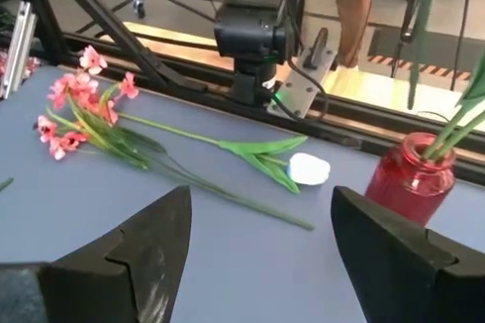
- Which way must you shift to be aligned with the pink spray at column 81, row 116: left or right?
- left
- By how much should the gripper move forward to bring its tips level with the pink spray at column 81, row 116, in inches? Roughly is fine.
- around 12 inches
